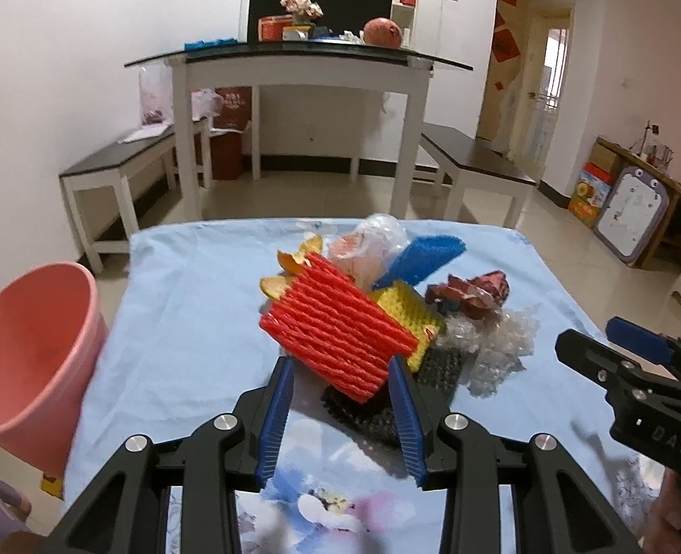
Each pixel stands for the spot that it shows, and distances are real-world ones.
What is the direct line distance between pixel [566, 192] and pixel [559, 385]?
Measured in 3D, the distance from pixel [566, 192] to pixel [559, 385] is 2.70 m.
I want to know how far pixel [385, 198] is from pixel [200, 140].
A string stretched from pixel [385, 198] to pixel [200, 140] would measure 1.14 m.
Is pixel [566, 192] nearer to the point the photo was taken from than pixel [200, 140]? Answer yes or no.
No.
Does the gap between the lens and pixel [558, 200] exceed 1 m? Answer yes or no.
Yes.
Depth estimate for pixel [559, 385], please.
The camera sees pixel [559, 385] at a depth of 0.22 m.
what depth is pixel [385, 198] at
The photo places pixel [385, 198] at a depth of 1.69 m.
